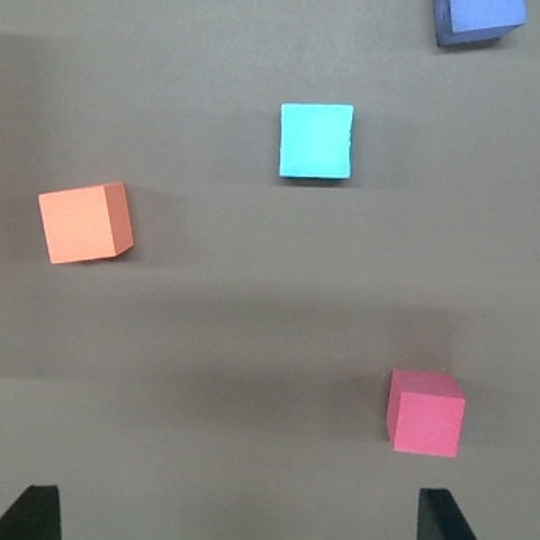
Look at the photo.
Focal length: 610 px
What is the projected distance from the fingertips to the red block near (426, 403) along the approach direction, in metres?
0.381 m
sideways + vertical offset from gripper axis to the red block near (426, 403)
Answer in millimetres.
143 mm to the right, 90 mm down
